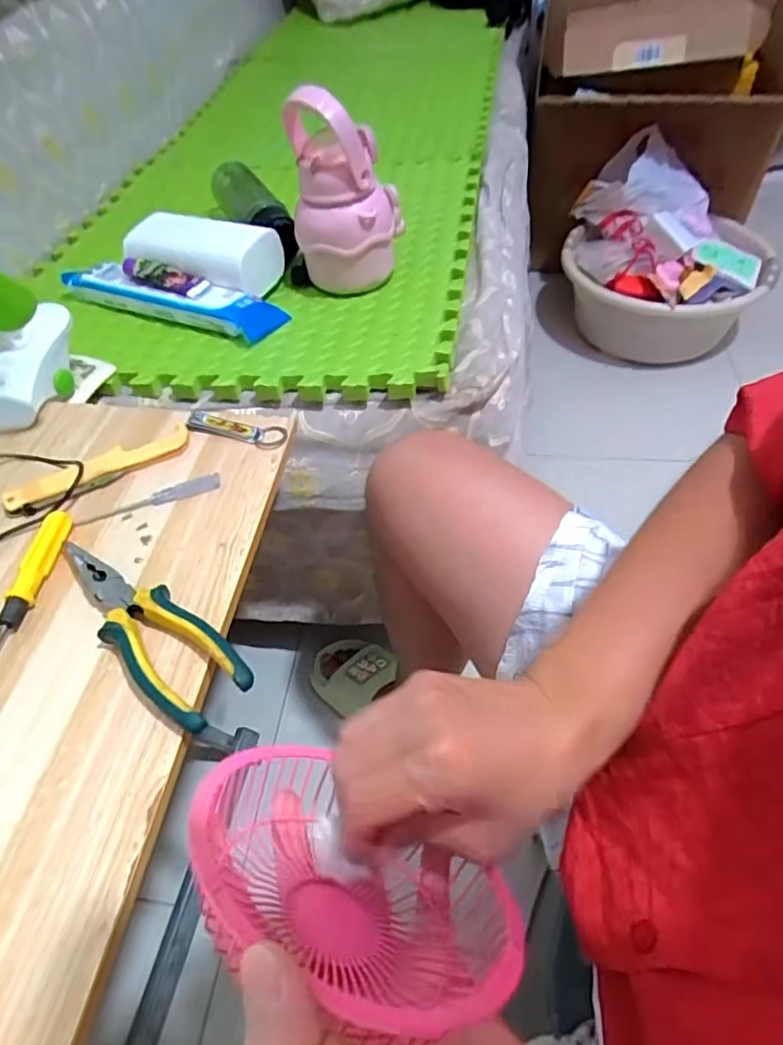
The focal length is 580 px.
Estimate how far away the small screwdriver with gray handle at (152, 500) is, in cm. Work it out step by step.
Edges: (77, 524), (220, 479)
Real size across the view ≈ 12.4 cm
Apparent size = √((220 - 77)² + (524 - 479)²) = 150 px
Distance = focal length × real size / apparent size = 580 × 12.4 / 150 = 47.9 cm
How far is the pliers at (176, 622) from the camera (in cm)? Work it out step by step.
Edges: (76, 545), (242, 692)
Real size across the view ≈ 15.1 cm
Apparent size = √((242 - 76)² + (692 - 545)²) = 222 px
Distance = focal length × real size / apparent size = 580 × 15.1 / 222 = 39.5 cm
